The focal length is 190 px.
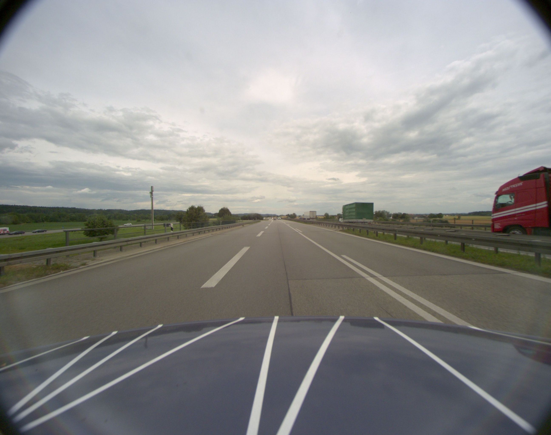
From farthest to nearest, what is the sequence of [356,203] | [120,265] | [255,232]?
[356,203], [255,232], [120,265]

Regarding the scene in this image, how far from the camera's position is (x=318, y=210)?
74.9m

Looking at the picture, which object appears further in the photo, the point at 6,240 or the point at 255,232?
the point at 6,240

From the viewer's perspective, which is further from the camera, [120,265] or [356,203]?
[356,203]

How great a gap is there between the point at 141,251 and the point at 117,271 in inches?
153

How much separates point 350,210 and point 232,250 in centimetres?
2016

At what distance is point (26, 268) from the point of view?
648 cm

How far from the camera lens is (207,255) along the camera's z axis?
890 centimetres

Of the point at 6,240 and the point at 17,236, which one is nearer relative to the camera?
the point at 6,240

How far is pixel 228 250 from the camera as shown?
33.6 feet

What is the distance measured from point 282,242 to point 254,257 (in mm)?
4301

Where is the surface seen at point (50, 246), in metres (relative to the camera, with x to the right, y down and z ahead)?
(-72.62, 8.49, 62.11)

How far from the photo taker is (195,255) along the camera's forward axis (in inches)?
350

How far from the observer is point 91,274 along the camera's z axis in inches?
244

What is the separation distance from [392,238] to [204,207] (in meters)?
61.3

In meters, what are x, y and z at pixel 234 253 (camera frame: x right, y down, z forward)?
(-2.01, 1.61, 9.16)

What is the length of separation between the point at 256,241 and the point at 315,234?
5.91m

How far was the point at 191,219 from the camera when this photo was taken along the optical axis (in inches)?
2504

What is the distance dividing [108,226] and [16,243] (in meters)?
30.5

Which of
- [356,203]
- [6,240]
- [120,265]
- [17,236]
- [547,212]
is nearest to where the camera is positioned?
[120,265]

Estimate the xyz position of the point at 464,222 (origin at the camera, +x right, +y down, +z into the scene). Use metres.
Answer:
(23.09, 0.40, 23.79)

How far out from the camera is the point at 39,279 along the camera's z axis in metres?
5.53

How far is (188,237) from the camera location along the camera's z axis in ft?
53.4
